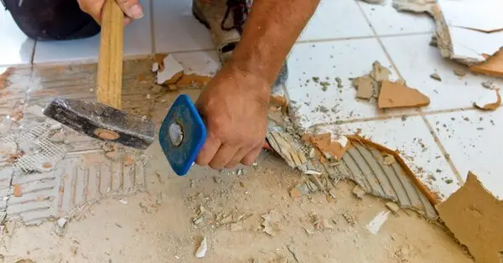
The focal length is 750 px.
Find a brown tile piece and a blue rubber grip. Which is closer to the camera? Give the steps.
Brown tile piece: pixel (400, 96), depth ≈ 127.0 cm
Blue rubber grip: pixel (189, 133), depth ≈ 94.6 cm
Comparison: 94.6 < 127.0
Closer to the camera: blue rubber grip
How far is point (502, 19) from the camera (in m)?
1.426
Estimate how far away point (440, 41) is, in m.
1.368
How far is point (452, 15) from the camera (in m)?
1.412
